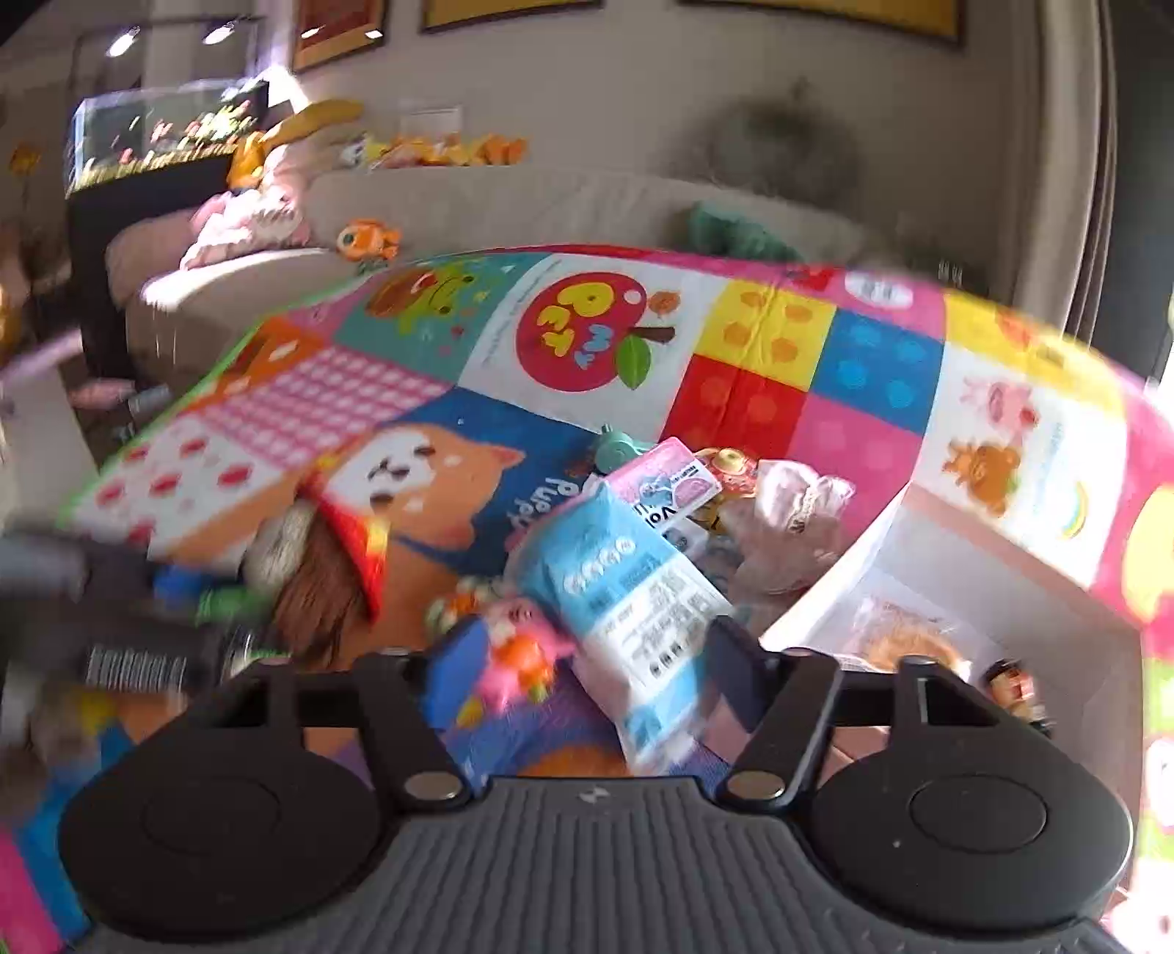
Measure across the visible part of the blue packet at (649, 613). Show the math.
Actual size ≈ 6.6 cm
Endpoints: (579, 661), (705, 577)
Apparent size = √((705 - 579)² + (661 - 577)²) = 151 px
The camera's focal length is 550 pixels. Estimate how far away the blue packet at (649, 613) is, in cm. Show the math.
Depth = focal length · actual size / apparent size = 550 · 6.6 / 151 = 24.0 cm
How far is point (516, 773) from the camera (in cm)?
20.1
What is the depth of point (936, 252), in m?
0.818
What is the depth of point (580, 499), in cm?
26.8
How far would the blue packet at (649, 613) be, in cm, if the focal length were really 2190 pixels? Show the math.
Depth = focal length · actual size / apparent size = 2190 · 6.6 / 151 = 95.7 cm
